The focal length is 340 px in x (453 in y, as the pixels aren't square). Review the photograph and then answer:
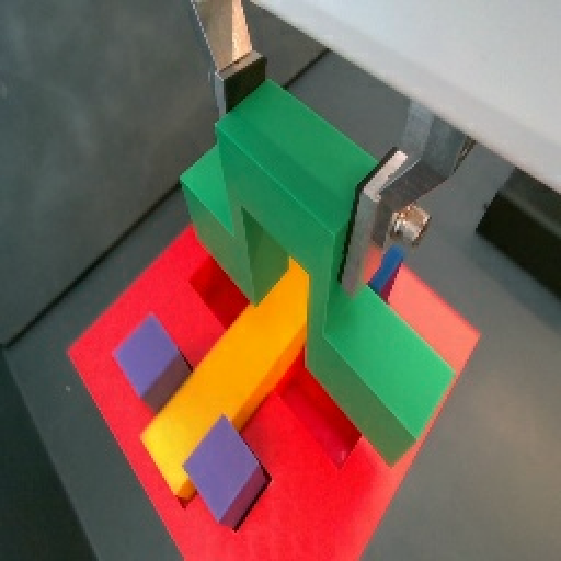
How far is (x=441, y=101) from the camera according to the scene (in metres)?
0.064

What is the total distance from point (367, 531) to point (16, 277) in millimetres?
350

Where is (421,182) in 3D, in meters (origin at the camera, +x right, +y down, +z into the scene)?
(0.042, -0.022, 0.098)

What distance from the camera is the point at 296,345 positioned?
0.829 feet

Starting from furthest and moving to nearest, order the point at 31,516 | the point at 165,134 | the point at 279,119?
1. the point at 165,134
2. the point at 31,516
3. the point at 279,119

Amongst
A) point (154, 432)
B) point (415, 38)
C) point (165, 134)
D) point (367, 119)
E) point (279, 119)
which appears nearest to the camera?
point (415, 38)

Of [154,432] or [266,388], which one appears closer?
[154,432]

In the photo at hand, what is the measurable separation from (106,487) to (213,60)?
266 millimetres

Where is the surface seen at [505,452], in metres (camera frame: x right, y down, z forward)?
(0.189, 0.104, 0.278)

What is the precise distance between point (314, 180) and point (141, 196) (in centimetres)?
30.4

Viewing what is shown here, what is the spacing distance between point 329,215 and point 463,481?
9.51 inches

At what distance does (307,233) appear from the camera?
0.131 meters

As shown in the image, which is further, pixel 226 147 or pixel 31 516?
pixel 31 516

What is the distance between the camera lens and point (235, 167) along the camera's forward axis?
15.0cm

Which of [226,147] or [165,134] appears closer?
[226,147]

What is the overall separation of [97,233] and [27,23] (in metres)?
0.153

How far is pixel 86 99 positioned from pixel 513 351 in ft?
1.478

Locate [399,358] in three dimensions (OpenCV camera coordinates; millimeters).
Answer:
(59, 26, 160)

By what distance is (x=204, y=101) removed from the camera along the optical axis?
0.405 meters

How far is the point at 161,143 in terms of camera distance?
386 mm

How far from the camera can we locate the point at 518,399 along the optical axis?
0.294 metres

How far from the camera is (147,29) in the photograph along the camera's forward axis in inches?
14.31

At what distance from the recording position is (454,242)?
359 mm
